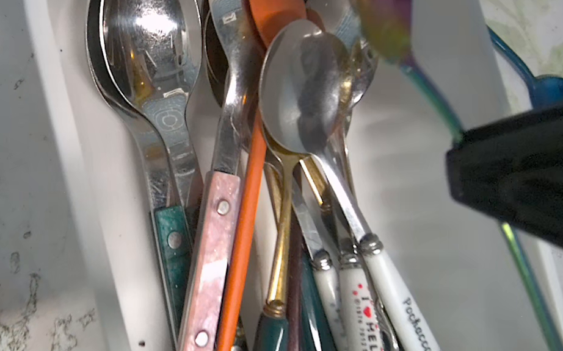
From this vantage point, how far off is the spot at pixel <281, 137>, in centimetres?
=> ~16.5 cm
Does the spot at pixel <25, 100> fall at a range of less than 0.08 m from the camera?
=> Nope
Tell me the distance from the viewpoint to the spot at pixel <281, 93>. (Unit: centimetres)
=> ~15.8 cm
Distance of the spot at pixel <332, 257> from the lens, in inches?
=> ~7.6 in
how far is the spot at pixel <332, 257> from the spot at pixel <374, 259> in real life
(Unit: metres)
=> ~0.017 m
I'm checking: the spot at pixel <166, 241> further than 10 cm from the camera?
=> Yep
